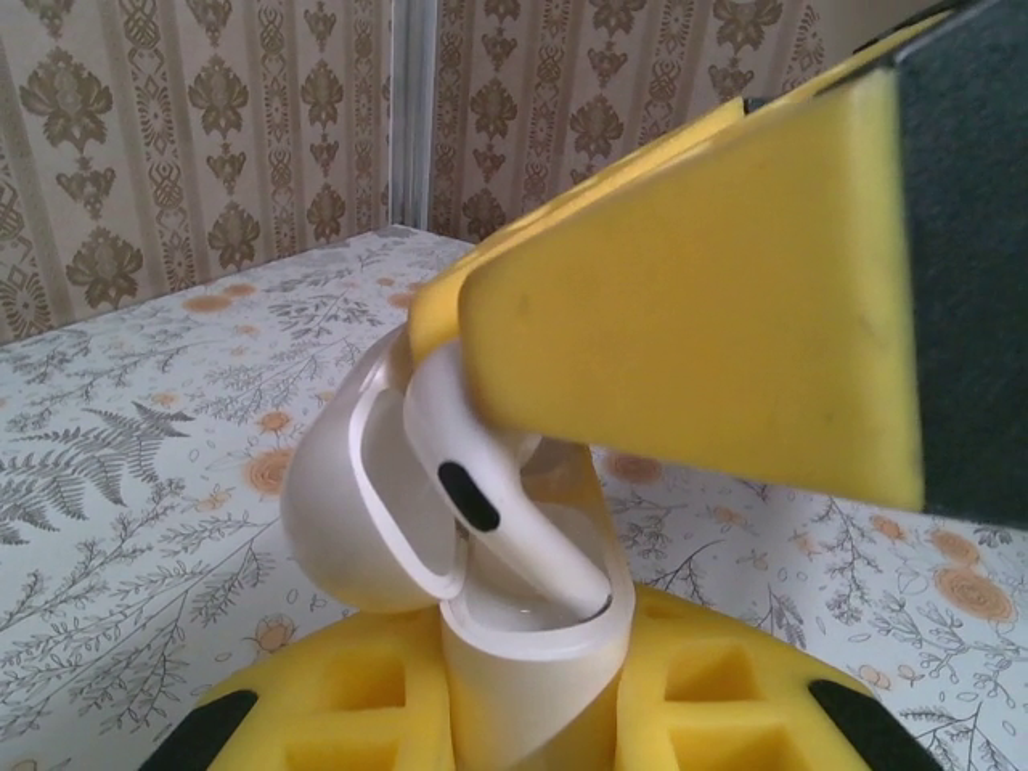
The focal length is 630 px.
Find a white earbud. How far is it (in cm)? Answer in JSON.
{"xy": [473, 461], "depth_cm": 5.9}
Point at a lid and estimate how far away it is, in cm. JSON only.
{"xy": [370, 522], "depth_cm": 5.8}
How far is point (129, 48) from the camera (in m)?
0.513
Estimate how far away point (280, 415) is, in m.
0.423
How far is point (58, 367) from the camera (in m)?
0.443
